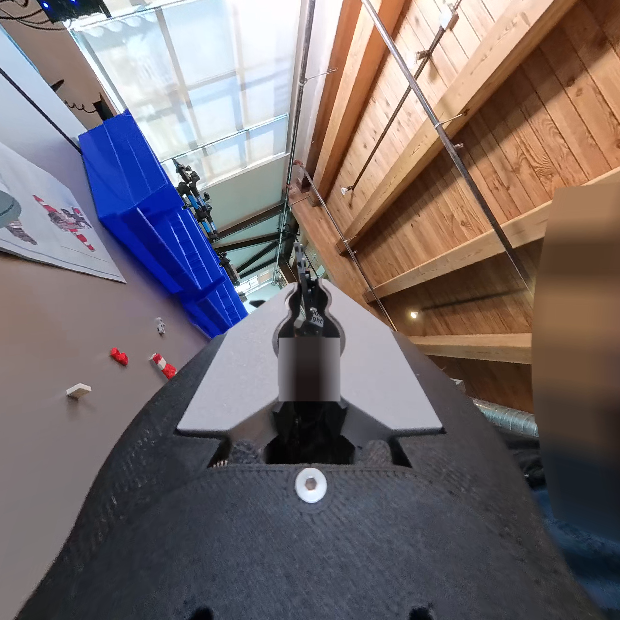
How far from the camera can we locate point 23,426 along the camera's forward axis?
0.396ft

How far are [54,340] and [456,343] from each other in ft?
13.741

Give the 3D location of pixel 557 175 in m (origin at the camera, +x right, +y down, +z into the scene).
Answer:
(1.916, -1.043, 2.016)

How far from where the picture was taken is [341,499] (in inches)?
1.90

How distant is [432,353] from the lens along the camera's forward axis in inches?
166.23

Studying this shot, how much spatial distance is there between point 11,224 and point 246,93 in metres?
4.023

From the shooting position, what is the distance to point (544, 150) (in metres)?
2.015

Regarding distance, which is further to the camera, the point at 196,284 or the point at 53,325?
the point at 196,284

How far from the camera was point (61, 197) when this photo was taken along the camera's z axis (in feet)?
0.907

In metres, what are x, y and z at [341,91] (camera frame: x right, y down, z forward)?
(0.385, -2.694, 3.212)

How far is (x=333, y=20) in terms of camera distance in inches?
105.82

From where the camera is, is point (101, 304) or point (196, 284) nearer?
point (101, 304)

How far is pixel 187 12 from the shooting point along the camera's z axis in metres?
2.221

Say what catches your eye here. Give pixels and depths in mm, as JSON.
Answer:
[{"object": "white tile", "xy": [78, 390], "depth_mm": 155}]

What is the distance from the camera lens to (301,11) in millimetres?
2591

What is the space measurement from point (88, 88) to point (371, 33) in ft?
8.247

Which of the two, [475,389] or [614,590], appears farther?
[475,389]

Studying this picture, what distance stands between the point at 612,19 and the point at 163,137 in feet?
12.813
